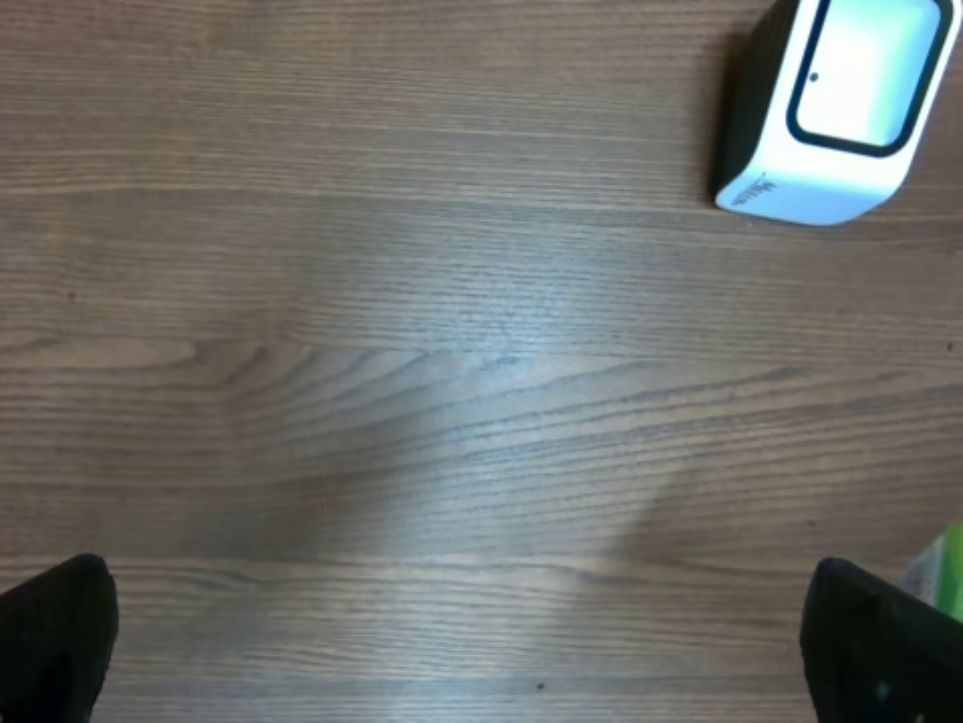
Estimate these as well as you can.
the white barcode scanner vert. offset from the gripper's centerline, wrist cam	6.5cm up
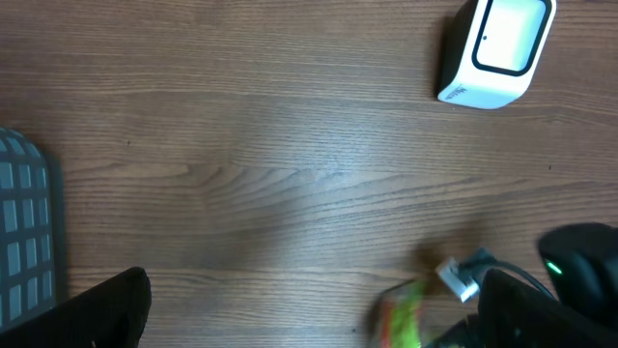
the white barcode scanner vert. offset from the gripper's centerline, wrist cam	6.0cm up
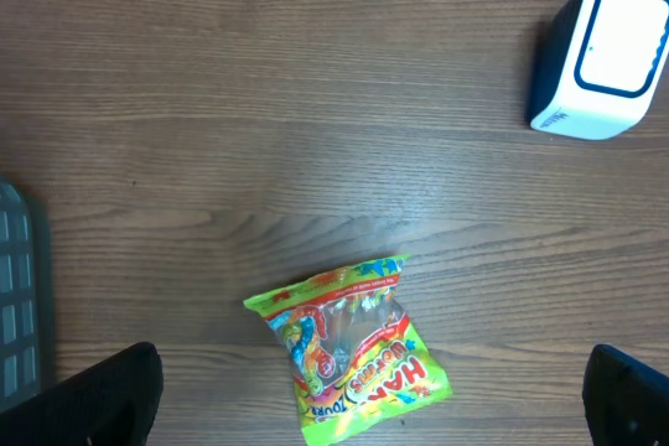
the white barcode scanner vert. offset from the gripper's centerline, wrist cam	5.7cm up
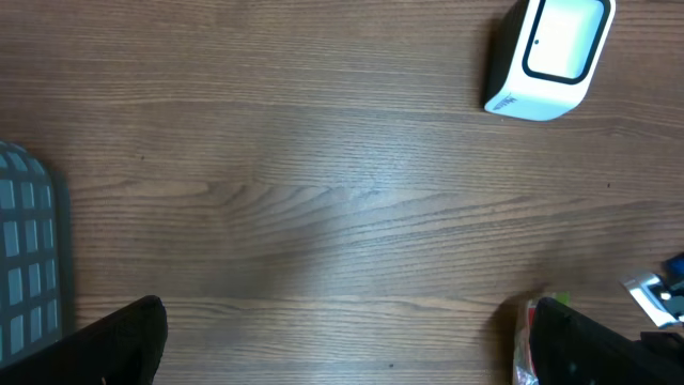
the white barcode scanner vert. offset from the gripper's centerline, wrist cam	5.7cm up
